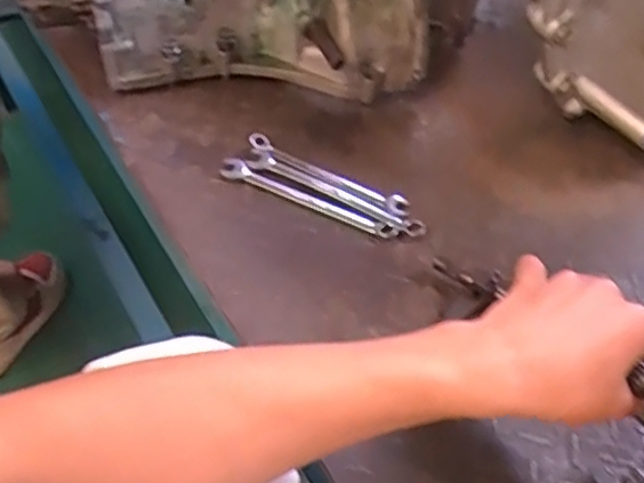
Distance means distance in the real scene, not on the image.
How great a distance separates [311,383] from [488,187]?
1.212 feet

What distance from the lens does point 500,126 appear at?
688mm

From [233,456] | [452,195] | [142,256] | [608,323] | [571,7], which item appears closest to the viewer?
[233,456]

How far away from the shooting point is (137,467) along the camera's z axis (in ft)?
0.959

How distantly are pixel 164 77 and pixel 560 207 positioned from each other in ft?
1.260

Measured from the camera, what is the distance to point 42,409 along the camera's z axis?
29.5 cm

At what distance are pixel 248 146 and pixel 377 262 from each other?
16.6cm

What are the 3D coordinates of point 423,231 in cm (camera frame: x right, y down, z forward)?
(8.3, -0.8, 57.3)

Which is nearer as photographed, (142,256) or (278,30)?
(278,30)

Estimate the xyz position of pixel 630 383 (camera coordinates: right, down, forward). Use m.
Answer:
(0.174, 0.080, 0.386)

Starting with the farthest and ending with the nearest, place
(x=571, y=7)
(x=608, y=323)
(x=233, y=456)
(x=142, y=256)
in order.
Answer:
(x=142, y=256) → (x=571, y=7) → (x=608, y=323) → (x=233, y=456)

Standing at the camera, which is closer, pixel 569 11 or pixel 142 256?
pixel 569 11

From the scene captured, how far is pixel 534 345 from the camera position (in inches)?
13.83

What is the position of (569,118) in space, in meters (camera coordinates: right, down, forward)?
(0.241, -0.120, 0.675)

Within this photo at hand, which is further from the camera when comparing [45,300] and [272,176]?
[45,300]

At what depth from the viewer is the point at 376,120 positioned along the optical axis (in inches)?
26.85

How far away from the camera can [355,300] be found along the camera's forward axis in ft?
1.745

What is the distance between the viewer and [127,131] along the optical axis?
638 mm

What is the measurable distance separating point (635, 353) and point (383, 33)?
39.2 centimetres

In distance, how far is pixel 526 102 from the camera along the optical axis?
709mm

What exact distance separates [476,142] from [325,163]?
152 millimetres

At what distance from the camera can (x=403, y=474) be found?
17.05 inches

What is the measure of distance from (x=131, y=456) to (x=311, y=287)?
0.257 meters
